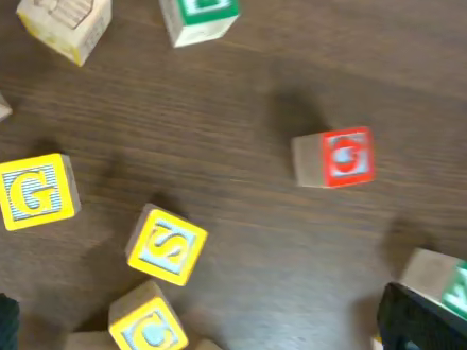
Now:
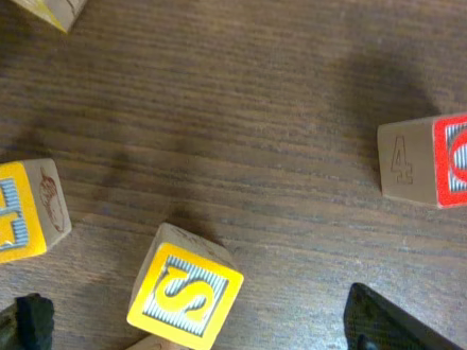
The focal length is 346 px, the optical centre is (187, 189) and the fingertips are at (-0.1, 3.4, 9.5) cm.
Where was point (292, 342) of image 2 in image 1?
[237, 290]
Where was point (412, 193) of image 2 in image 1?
[314, 182]
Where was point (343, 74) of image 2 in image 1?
[269, 103]
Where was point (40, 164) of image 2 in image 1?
[65, 157]
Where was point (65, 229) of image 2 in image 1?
[78, 206]
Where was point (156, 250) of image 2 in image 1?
[148, 215]
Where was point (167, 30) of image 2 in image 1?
[150, 68]
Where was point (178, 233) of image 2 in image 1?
[160, 209]
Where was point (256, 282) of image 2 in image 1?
[213, 247]
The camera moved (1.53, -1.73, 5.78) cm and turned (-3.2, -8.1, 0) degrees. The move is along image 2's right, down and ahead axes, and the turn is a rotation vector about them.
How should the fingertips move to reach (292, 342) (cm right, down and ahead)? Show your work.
Match in image 1: (237, 290)
Lens distortion: small
Corrected for the turn = (237, 290) rotated by (3.2, 8.1, 0) degrees = (287, 272)
Shift in y = 272 - 342 = -70 px
Pixels from centre = 272 - 189 = 83 px
Depth = (focal length * move down - pixels from centre * move ahead) / shift = (346 * (-1.73) - 83 * 5.78) / (-70) = (-598.58 - 479.74) / (-70) = -1078.32 / (-70) = 15.4 cm
Right of the camera = (x - centre x) * depth / focal length = (292 - 187) * 15.4 / 346 = 4.7 cm
Down from the camera = (y - centre y) * depth / focal length = (342 - 189) * 15.4 / 346 = 6.8 cm
From the fingertips = (right, down, depth) - fingertips = (4.7, 6.8, 15.4) - (-0.1, 3.4, 9.5) = (4.8, 3.4, 5.9) cm
Would the fingertips close on that exact spot? no
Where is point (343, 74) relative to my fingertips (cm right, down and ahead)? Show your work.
Match in image 1: (269, 103)
Lens distortion: small
Corrected for the turn = (269, 103) rotated by (3.2, 8.1, 0) degrees = (325, 78)
Shift in x = 325 - 343 = -18 px
Pixels from centre = 325 - 187 = 138 px
Depth = (focal length * move right - pixels from centre * move ahead) / shift = (346 * 1.53 - 138 * 5.78) / (-18) = (529.38 - 797.64) / (-18) = -268.26 / (-18) = 14.9 cm
Right of the camera = (x - centre x) * depth / focal length = (343 - 187) * 14.9 / 346 = 6.7 cm
Down from the camera = (y - centre y) * depth / focal length = (74 - 189) * 14.9 / 346 = -5.0 cm
From the fingertips = (right, down, depth) - fingertips = (6.7, -5.0, 14.9) - (-0.1, 3.4, 9.5) = (6.8, -8.4, 5.4) cm
Would the fingertips close on that exact spot? no
